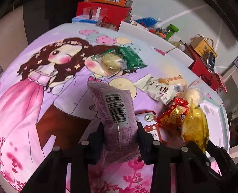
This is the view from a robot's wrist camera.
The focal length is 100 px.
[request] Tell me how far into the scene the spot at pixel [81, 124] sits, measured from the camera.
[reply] 14.4 centimetres
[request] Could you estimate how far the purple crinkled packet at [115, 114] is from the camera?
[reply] 10.1 centimetres
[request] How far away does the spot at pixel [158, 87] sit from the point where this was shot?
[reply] 19.8 centimetres
